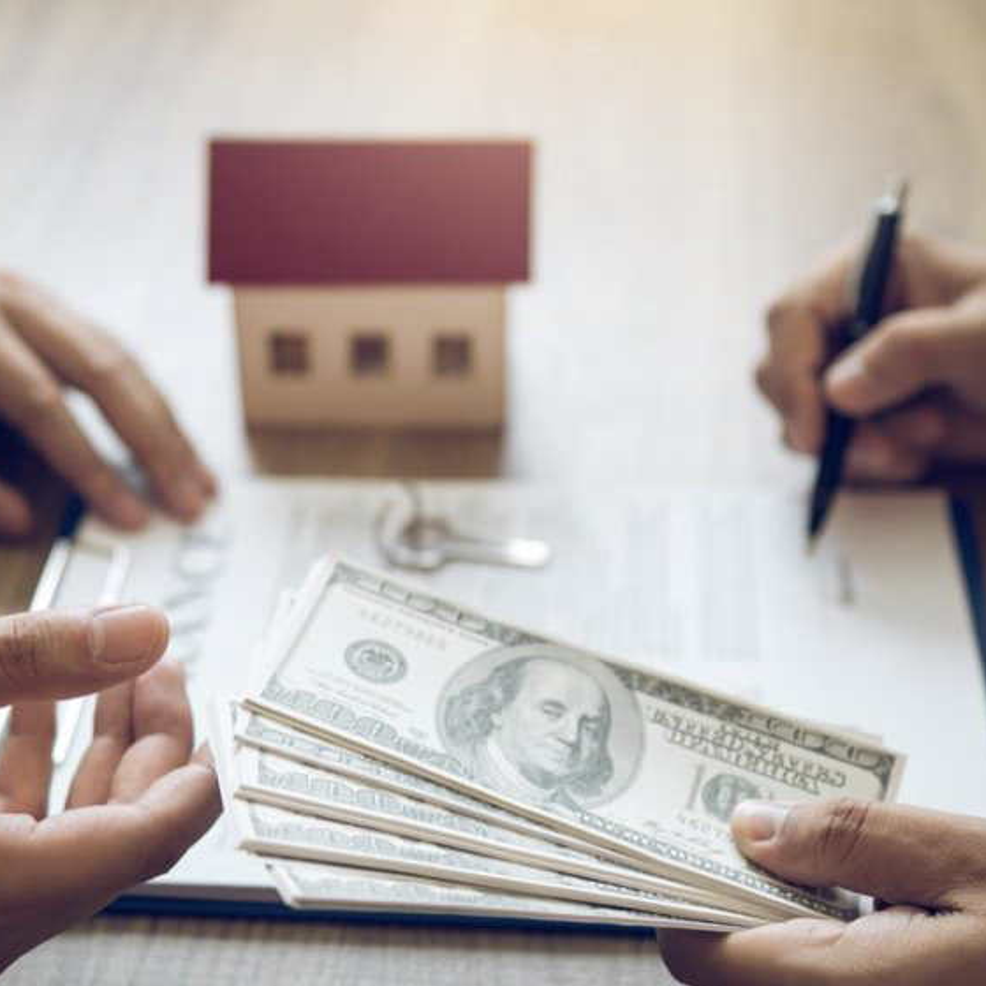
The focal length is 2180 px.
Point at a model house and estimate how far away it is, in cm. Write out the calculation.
Pixel: (370, 277)
Endpoints: (208, 238), (504, 309)
Span in pixels = sqrt((504 - 208)^2 + (309 - 238)^2) = 304 px
True span: about 9.8 cm
Depth = focal length * true span / span in pixels = 2180 * 9.8 / 304 = 70.3 cm
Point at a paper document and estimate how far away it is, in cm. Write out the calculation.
Pixel: (608, 601)
Endpoints: (66, 587), (974, 629)
Span in pixels = sqrt((974 - 66)^2 + (629 - 587)^2) = 909 px
True span: about 28.2 cm
Depth = focal length * true span / span in pixels = 2180 * 28.2 / 909 = 67.6 cm
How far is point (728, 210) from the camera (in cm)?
82.0
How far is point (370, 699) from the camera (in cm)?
58.8
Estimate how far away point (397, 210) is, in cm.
69.7
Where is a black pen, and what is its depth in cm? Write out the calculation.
Pixel: (849, 337)
Endpoints: (810, 544), (898, 178)
Span in pixels = sqrt((898 - 810)^2 + (544 - 178)^2) = 376 px
True span: about 11.9 cm
Depth = focal length * true span / span in pixels = 2180 * 11.9 / 376 = 69.0 cm
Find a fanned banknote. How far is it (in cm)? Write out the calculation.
Pixel: (555, 738)
Endpoints: (270, 638), (888, 796)
Span in pixels = sqrt((888 - 270)^2 + (796 - 638)^2) = 638 px
True span: about 17.3 cm
Depth = focal length * true span / span in pixels = 2180 * 17.3 / 638 = 59.1 cm
